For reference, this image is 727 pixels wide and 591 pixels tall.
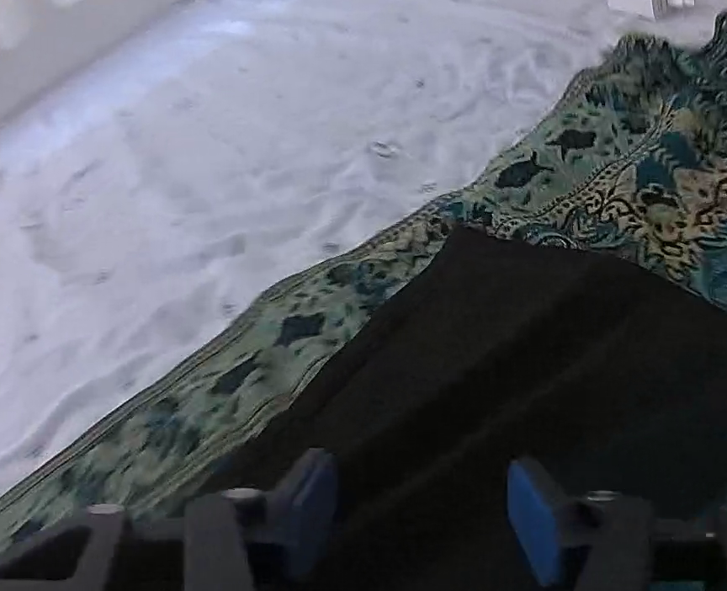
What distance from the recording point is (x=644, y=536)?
7.5 cm

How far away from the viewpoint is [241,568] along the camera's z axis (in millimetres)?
72

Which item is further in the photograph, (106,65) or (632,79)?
(106,65)

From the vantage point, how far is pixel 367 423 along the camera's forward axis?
272 millimetres

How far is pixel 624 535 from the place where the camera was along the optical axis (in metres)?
0.076

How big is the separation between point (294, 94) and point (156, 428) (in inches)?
15.28

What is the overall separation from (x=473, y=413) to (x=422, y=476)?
35 mm

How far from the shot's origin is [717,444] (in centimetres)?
20.4

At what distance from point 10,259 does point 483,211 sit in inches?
21.01

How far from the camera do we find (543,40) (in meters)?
0.484

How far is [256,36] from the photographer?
82.8cm

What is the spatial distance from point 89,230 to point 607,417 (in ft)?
1.689

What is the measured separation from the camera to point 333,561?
230mm

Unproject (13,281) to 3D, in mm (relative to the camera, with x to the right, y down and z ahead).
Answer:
(-358, -16, 573)

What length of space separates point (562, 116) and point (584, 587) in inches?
14.53

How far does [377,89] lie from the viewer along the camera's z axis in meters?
0.544

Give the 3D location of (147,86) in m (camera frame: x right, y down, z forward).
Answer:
(-0.328, -0.313, 0.874)

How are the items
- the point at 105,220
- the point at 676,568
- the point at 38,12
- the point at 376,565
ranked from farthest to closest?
the point at 38,12 → the point at 105,220 → the point at 376,565 → the point at 676,568

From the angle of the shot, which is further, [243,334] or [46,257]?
[46,257]

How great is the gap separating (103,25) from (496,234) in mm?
1220

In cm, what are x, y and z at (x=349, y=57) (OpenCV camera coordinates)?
(-1.7, -24.8, 62.5)

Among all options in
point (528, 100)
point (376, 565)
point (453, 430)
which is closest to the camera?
point (376, 565)

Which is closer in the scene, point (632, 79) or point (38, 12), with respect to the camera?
point (632, 79)
